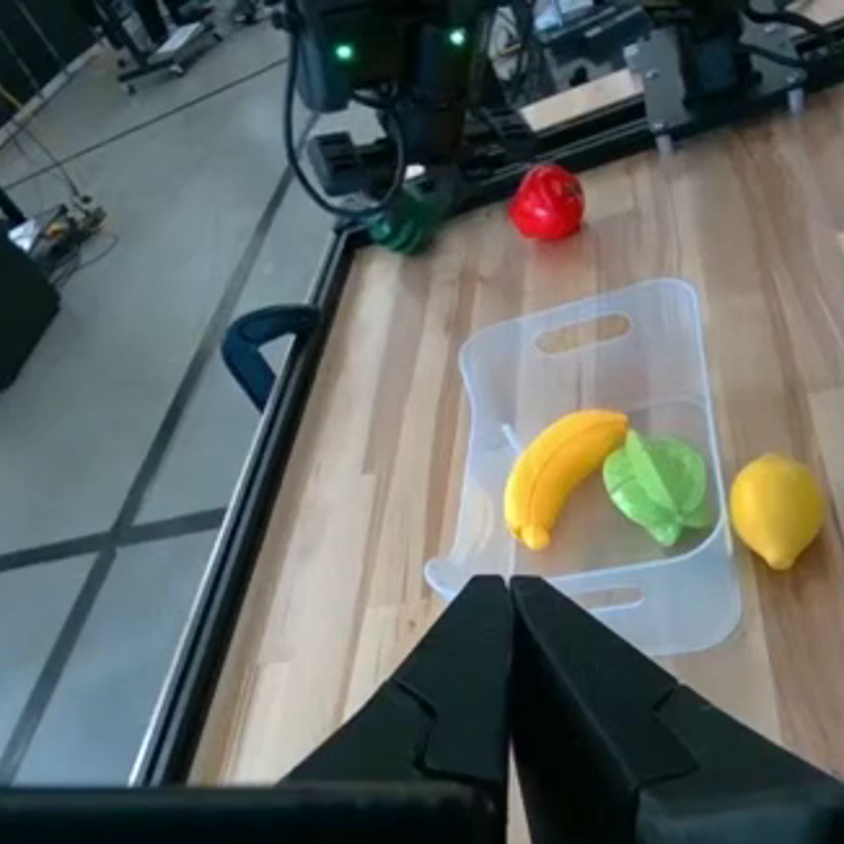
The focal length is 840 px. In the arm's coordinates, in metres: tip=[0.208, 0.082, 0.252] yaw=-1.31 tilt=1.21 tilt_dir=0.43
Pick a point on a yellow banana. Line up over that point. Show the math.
Yellow banana: pixel (573, 449)
Where the gripper would land: below the image
Gap right in the image ≈ -0.035 m
Gap up in the image ≈ 0.284 m
Image right, in the arm's axes = (cos(yaw), sin(yaw)) = (cos(-1.31), sin(-1.31)) = (0.258, -0.966)
Image up, in the arm's axes = (-sin(yaw), cos(yaw)) = (0.966, 0.258)
Move = gap right × image right + gap up × image up = -0.035 × (0.258, -0.966) + 0.284 × (0.966, 0.258) = (0.265, 0.107) m
New position = tip + move = (0.208, 0.082) + (0.265, 0.107) = (0.473, 0.189) m
Distance to move = √(0.265² + 0.107²) = 0.286 m
Already lined up (within 0.02 m)? 0.286 ≥ 0.02, so no
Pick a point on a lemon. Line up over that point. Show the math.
Lemon: pixel (780, 506)
Where the gripper would land: below the image
Gap right in the image ≈ 0.054 m
Gap up in the image ≈ 0.211 m
Image right, in the arm's axes = (cos(yaw), sin(yaw)) = (cos(-1.31), sin(-1.31)) = (0.258, -0.966)
Image up, in the arm's axes = (-sin(yaw), cos(yaw)) = (0.966, 0.258)
Move = gap right × image right + gap up × image up = 0.054 × (0.258, -0.966) + 0.211 × (0.966, 0.258) = (0.218, 0.002) m
New position = tip + move = (0.208, 0.082) + (0.218, 0.002) = (0.426, 0.084) m
Distance to move = √(0.218² + 0.002²) = 0.218 m
Already lined up (within 0.02 m)? 0.218 ≥ 0.02, so no
